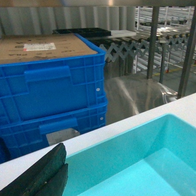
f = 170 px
In the wrist camera image, what side-to-side and up-down translation aligns the tool tip with the blue box at pixel 153,161? Report lengths in inches. Count right and down as positive. 2.5, 9.7
Should the end effector go left or right so it's aligned with the blue crates at pixel 46,89? left
What's the camera's distance to the blue crates at pixel 46,89? Report lengths in inches. 17.9
how far in front of the tool tip is the blue box at pixel 153,161, along the approach
Report lengths in inches. 8.2
